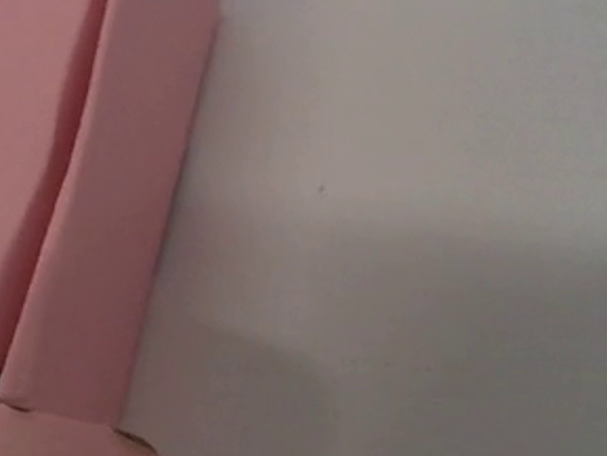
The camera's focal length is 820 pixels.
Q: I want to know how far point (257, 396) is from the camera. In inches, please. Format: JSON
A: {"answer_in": 6.4}
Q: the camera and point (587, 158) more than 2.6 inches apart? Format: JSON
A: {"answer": true}
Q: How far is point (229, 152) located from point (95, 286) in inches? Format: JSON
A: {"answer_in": 1.8}
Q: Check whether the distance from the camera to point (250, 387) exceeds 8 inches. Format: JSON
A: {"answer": false}
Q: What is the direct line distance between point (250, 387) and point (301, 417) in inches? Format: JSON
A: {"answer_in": 0.5}
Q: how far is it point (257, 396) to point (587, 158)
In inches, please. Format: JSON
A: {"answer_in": 3.1}
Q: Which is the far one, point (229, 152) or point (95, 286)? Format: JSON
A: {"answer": "point (229, 152)"}
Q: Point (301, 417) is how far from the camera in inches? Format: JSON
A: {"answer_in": 6.2}
